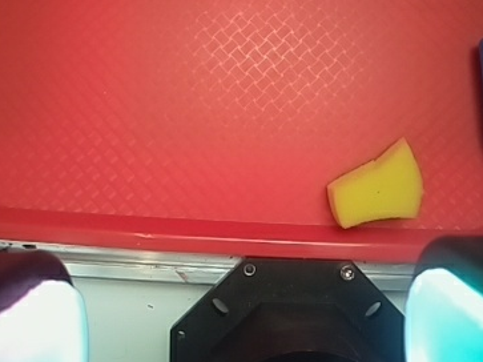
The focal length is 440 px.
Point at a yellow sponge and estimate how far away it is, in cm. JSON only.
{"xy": [382, 188], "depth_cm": 26.5}
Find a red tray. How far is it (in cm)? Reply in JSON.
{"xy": [128, 100], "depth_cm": 29.2}
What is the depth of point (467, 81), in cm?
28.8
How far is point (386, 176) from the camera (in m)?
0.266
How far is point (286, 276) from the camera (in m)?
0.265
